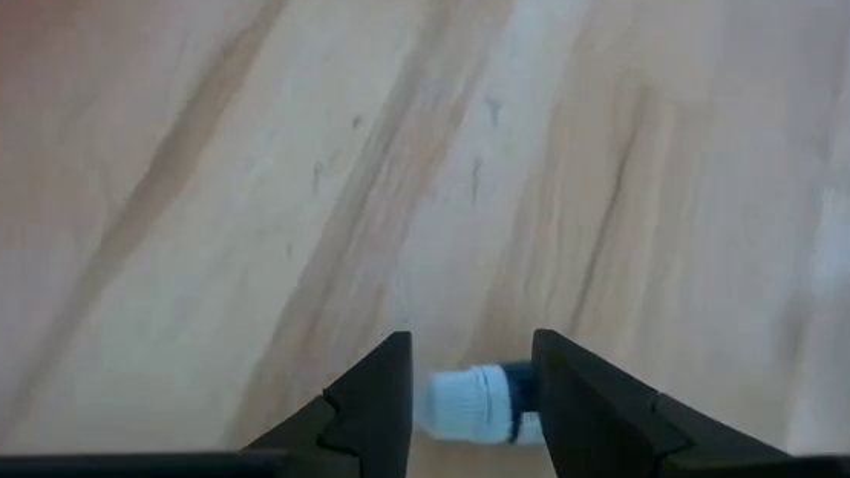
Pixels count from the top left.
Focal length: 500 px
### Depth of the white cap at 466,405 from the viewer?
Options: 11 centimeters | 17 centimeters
11 centimeters

